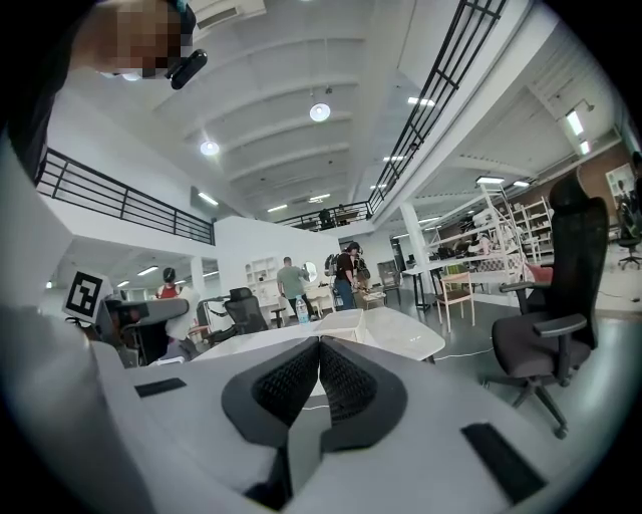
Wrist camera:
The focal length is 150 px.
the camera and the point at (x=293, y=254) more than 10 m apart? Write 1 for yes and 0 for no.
0
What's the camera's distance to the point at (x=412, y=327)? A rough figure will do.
Approx. 0.6 m
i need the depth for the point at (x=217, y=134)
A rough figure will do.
Approx. 3.5 m
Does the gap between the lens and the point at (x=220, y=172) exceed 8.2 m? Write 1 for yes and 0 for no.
0
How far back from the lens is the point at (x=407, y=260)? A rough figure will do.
Approx. 6.4 m
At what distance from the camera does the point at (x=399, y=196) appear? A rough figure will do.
Approx. 3.5 m
